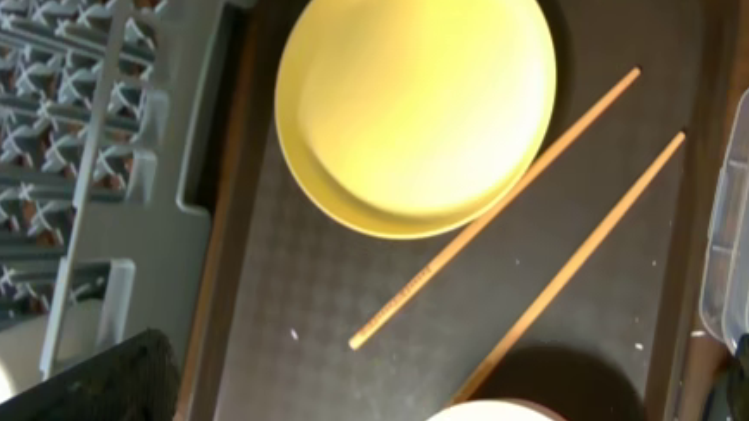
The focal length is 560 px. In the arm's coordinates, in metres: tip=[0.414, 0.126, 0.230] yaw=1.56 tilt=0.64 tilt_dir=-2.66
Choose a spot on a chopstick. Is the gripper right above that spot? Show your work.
Chopstick: pixel (475, 228)
Going straight down, the gripper lands at: (585, 291)
Gap right in the picture ≈ -0.064 m
Gap up in the picture ≈ 0.035 m
Picture right, in the arm's axes = (cos(yaw), sin(yaw)) = (cos(1.56), sin(1.56)) = (0.011, 1.000)
Picture up, in the arm's axes = (-sin(yaw), cos(yaw)) = (-1.000, 0.011)
Move = gap right * picture right + gap up * picture up = -0.064 * (0.011, 1.000) + 0.035 * (-1.000, 0.011) = (-0.036, -0.064) m
Goal = tip + move = (0.414, 0.126) + (-0.036, -0.064) = (0.378, 0.062) m
Distance to move = sqrt((-0.036)^2 + (-0.064)^2) = 0.073 m
Lined up (within 0.02 m)? 0.073 >= 0.02, so no
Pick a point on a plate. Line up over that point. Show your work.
Plate: pixel (413, 95)
Going straight down, the gripper lands at: (585, 291)
Gap right in the picture ≈ -0.104 m
Gap up in the picture ≈ 0.120 m
Picture right, in the arm's axes = (cos(yaw), sin(yaw)) = (cos(1.56), sin(1.56)) = (0.011, 1.000)
Picture up, in the arm's axes = (-sin(yaw), cos(yaw)) = (-1.000, 0.011)
Move = gap right * picture right + gap up * picture up = -0.104 * (0.011, 1.000) + 0.120 * (-1.000, 0.011) = (-0.121, -0.103) m
Goal = tip + move = (0.414, 0.126) + (-0.121, -0.103) = (0.293, 0.023) m
Distance to move = sqrt((-0.121)^2 + (-0.103)^2) = 0.159 m
Lined up already (within 0.02 m)? 0.159 >= 0.02, so no
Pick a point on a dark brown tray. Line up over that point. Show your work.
Dark brown tray: pixel (309, 409)
Going straight down, the gripper lands at: (585, 291)
Gap right in the picture ≈ -0.177 m
Gap up in the picture ≈ -0.082 m
Picture right, in the arm's axes = (cos(yaw), sin(yaw)) = (cos(1.56), sin(1.56)) = (0.011, 1.000)
Picture up, in the arm's axes = (-sin(yaw), cos(yaw)) = (-1.000, 0.011)
Move = gap right * picture right + gap up * picture up = -0.177 * (0.011, 1.000) + (-0.082) * (-1.000, 0.011) = (0.080, -0.178) m
Goal = tip + move = (0.414, 0.126) + (0.080, -0.178) = (0.494, -0.052) m
Distance to move = sqrt(0.080^2 + (-0.178)^2) = 0.195 m
Lined up already (within 0.02 m)? 0.195 >= 0.02, so no
